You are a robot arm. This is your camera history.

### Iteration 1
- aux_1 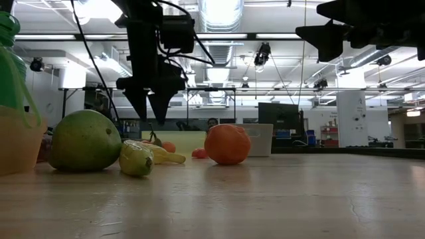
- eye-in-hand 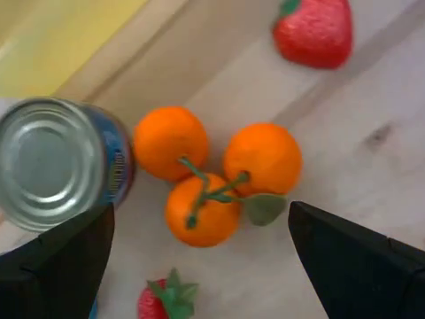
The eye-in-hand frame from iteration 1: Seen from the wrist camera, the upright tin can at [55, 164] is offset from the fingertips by 7.9 centimeters left.

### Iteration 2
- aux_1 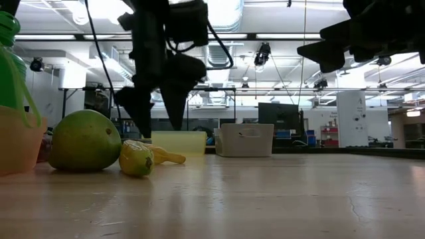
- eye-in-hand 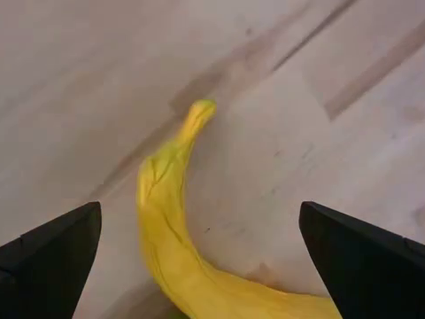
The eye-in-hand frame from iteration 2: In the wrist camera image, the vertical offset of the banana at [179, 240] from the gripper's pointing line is 2.1 centimeters down.
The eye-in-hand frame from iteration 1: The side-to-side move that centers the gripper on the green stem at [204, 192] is 0.4 centimeters right.
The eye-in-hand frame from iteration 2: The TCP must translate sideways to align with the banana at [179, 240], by 0.9 centimeters left.
